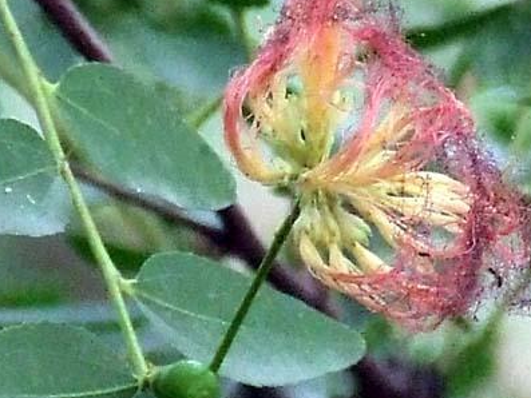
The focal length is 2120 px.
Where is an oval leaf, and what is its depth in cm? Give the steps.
Pixel: (258, 338)
Opposite edges: (138, 279), (349, 365)
Span in pixels = √((349 - 138)² + (365 - 279)²) = 228 px
Physical span ≈ 3.0 cm
Distance = focal length · physical span / span in pixels = 2120 · 3.0 / 228 = 27.9 cm
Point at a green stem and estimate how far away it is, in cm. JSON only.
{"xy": [242, 310], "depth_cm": 25.2}
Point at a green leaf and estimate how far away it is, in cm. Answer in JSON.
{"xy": [51, 390], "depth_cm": 25.6}
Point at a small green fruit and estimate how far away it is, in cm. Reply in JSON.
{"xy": [186, 390], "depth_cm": 25.4}
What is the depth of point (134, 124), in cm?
28.1
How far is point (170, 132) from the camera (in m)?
0.28
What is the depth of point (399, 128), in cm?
26.1
